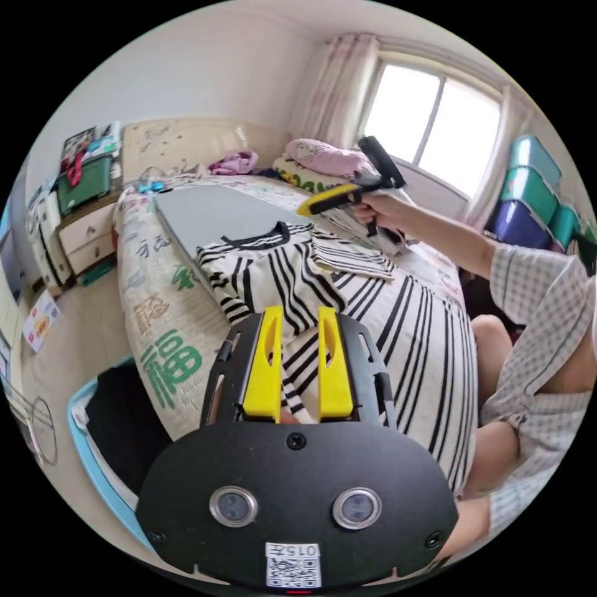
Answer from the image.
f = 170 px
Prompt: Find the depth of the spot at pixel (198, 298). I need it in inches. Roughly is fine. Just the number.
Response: 12

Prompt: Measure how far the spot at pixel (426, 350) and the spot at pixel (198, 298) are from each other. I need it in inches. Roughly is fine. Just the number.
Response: 19

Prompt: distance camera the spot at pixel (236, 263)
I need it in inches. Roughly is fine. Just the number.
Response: 15

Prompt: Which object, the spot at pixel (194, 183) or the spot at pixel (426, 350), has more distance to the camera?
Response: spot at pixel (194, 183)

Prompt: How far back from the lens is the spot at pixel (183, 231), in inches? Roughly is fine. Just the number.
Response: 18

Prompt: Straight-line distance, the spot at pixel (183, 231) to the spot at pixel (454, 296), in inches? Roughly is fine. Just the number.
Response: 43

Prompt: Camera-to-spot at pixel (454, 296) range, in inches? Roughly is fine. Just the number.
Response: 23

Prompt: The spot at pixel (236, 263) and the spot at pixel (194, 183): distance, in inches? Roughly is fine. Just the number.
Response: 51

